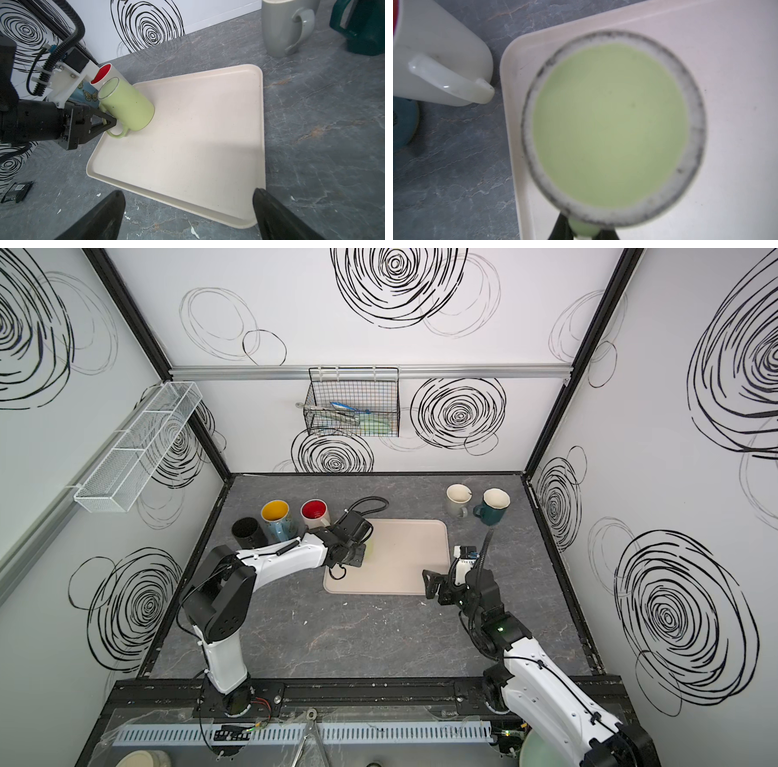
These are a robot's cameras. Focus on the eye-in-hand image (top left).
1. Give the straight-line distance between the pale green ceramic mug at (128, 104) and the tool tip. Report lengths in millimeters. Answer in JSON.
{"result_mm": 246}
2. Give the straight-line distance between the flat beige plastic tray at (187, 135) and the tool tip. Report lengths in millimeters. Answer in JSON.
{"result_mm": 173}
